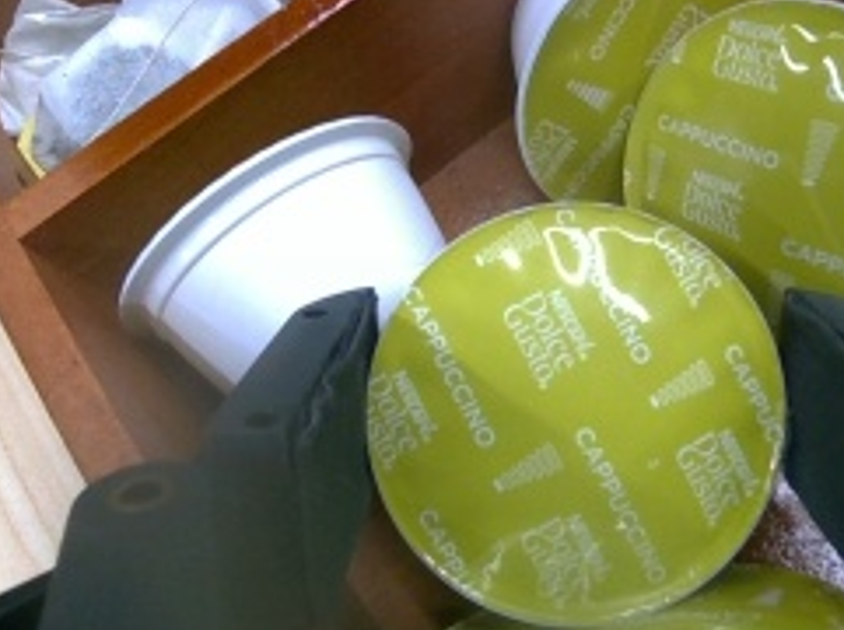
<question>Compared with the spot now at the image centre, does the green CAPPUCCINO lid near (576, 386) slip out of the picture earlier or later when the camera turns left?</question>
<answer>Earlier.</answer>
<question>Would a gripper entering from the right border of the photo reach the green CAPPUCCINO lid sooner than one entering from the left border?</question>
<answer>Yes.</answer>
